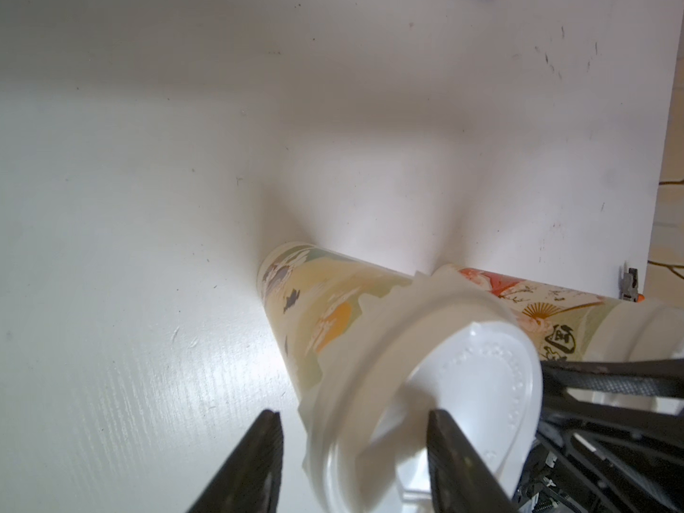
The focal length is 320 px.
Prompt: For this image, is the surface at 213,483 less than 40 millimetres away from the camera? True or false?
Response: false

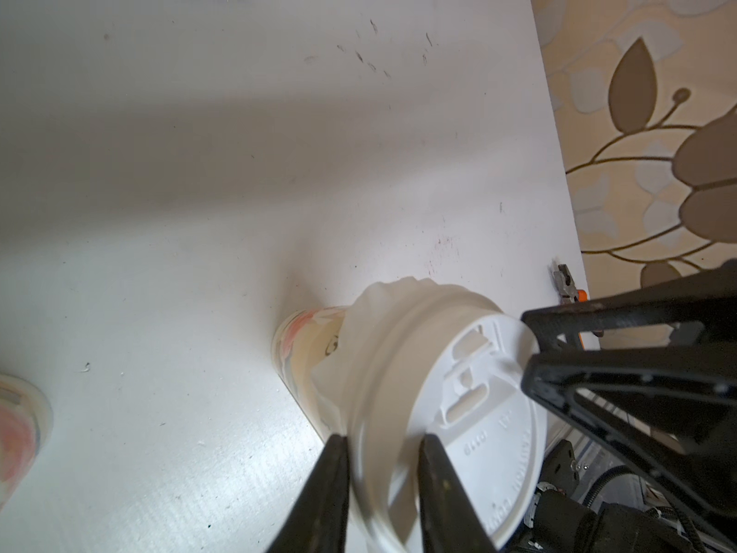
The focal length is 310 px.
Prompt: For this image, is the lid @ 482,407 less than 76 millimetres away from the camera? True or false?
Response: false

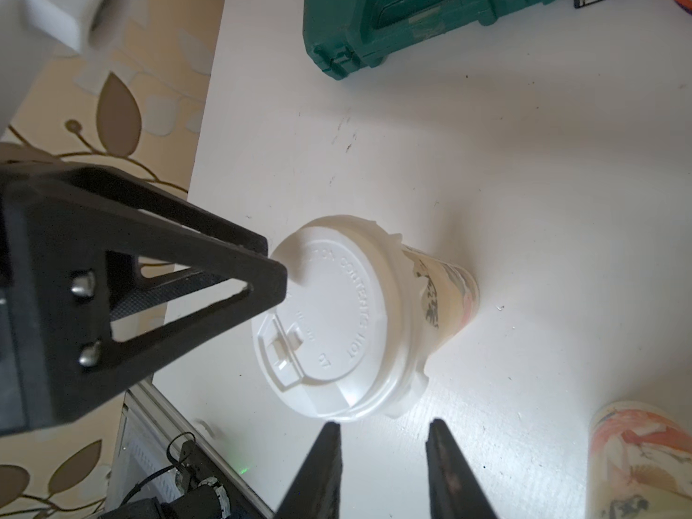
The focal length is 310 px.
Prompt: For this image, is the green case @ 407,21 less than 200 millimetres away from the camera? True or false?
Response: false

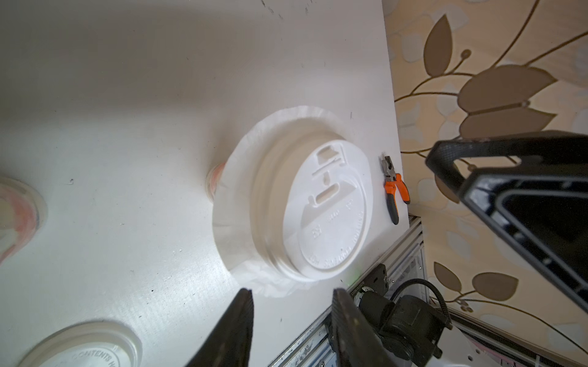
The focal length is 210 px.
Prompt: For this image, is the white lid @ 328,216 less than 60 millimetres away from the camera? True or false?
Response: false

